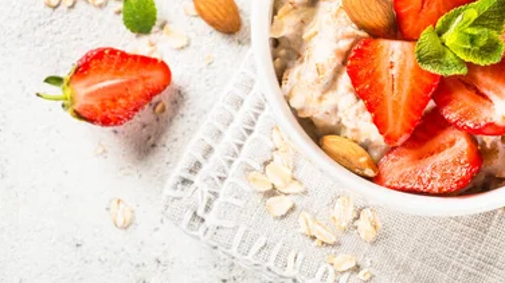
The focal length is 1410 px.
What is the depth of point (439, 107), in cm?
46.2
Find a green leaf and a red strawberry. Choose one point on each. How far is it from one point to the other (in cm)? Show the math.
Green leaf: at (478, 15), depth: about 44.0 cm
Red strawberry: at (110, 86), depth: about 54.3 cm
Offset across the image: about 13.3 cm
Depth offset = 54.3 - 44.0 = 10.3 cm
Total distance = sqrt(offset across the image^2 + depth offset^2) = sqrt(13.3^2 + 10.3^2) = 16.8 cm
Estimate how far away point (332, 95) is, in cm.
47.3
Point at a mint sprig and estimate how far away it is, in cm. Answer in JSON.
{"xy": [465, 36], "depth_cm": 43.9}
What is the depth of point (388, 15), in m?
0.461
